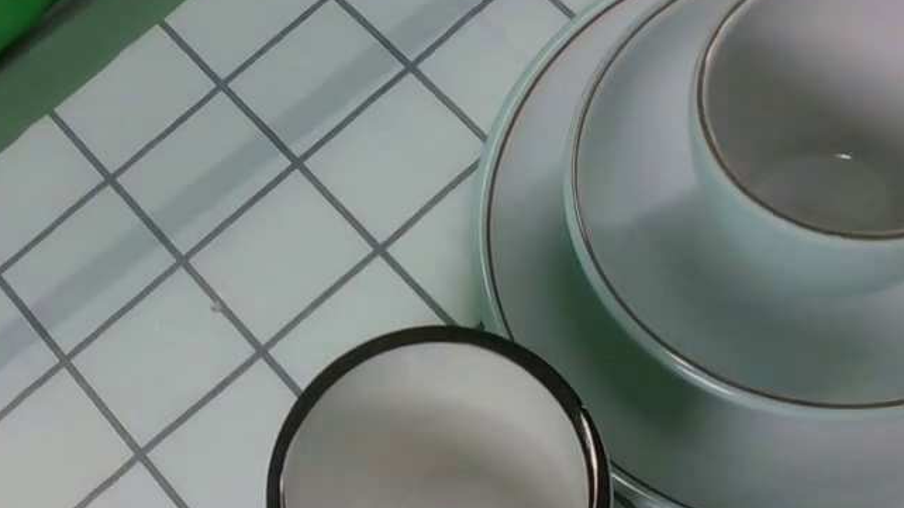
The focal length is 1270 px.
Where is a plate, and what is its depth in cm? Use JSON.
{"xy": [848, 486], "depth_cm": 32.7}
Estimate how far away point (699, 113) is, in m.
0.287
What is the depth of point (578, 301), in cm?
35.6
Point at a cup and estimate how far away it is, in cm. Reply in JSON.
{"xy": [435, 458], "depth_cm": 33.3}
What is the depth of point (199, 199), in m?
0.399
